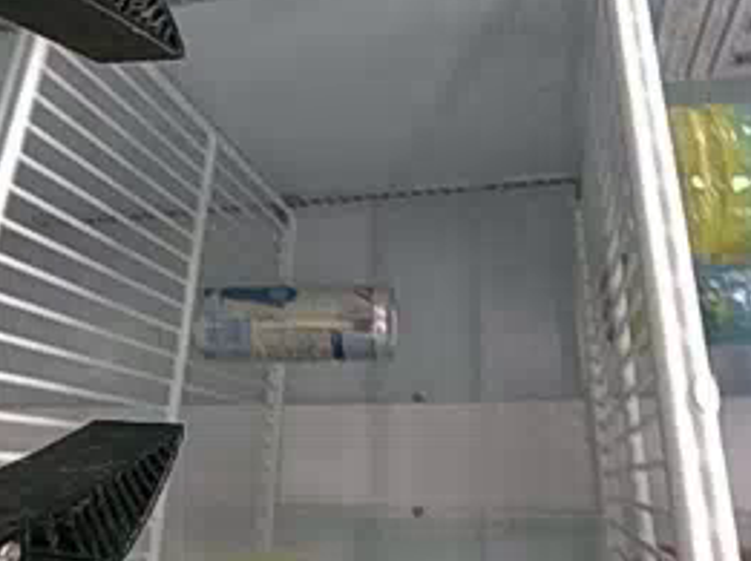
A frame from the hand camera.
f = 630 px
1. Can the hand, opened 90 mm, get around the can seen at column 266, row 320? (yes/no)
yes
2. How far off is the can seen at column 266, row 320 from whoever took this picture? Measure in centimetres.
about 41.4 cm
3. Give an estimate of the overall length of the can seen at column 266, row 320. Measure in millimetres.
about 129 mm
